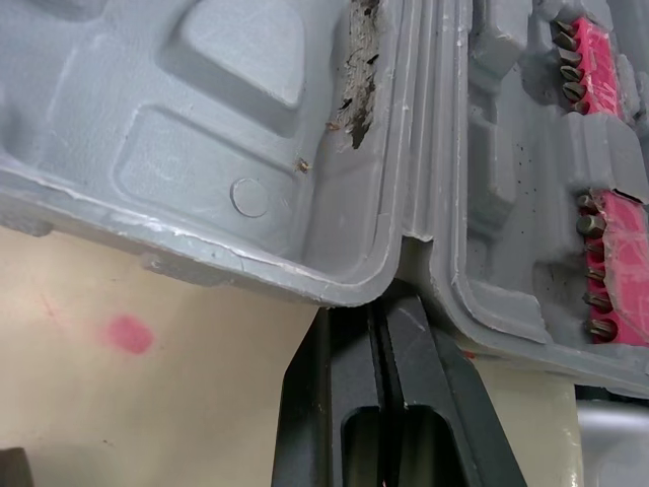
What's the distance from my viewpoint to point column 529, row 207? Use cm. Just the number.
12.8

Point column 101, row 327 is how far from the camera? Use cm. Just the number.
10.1

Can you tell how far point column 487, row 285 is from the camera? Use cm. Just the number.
8.6

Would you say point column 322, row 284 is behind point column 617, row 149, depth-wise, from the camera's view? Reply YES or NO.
NO.

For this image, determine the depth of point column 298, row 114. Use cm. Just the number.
10.0

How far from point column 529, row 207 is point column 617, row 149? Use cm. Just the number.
3.4

